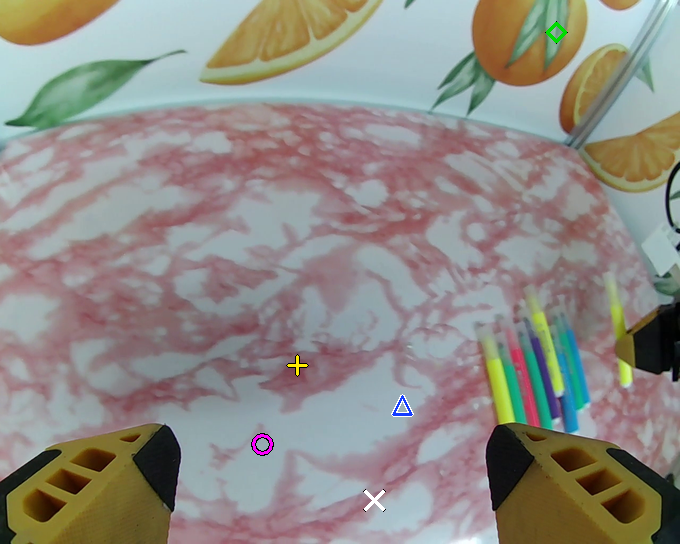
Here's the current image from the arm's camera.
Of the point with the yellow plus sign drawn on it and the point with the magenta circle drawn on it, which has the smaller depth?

point with the magenta circle drawn on it

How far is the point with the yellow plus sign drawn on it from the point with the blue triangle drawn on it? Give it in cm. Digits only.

9.3

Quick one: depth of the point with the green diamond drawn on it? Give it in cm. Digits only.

40.7

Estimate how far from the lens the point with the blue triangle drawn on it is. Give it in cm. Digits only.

28.0

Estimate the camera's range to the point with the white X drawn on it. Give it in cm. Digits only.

23.4

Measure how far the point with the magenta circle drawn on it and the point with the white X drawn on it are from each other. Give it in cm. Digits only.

9.7

